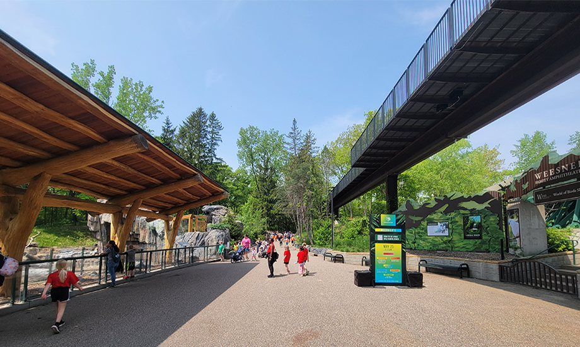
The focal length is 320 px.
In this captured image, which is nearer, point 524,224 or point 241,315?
point 241,315

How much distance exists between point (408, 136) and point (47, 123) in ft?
50.2

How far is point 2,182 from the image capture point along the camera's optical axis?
9086 millimetres

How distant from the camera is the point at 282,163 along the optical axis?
227 ft

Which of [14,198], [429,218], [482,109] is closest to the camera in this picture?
[14,198]

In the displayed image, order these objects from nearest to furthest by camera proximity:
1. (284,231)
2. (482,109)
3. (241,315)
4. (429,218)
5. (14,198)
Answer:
1. (241,315)
2. (14,198)
3. (482,109)
4. (429,218)
5. (284,231)

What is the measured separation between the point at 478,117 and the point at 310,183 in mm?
26220

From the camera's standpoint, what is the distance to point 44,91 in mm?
6215

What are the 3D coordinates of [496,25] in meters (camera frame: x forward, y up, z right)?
(8.02, 3.69, 5.16)

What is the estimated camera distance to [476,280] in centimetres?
1324

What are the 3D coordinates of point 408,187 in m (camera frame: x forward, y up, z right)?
(40.12, -1.69, 14.78)

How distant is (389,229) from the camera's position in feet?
40.1

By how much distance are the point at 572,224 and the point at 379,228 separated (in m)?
20.3

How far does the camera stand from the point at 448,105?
12633 millimetres

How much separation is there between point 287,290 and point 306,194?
27.0m

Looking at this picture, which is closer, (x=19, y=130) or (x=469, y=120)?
(x=19, y=130)

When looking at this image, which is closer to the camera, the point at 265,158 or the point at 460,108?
the point at 460,108

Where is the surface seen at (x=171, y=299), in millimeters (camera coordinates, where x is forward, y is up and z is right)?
(9227, -3634, -3398)

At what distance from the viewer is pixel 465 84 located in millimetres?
11352

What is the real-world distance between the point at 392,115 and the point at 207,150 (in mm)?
48644

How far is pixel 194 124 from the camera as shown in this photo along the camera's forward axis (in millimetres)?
58938

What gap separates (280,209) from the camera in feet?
164

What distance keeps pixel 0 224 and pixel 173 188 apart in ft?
20.3
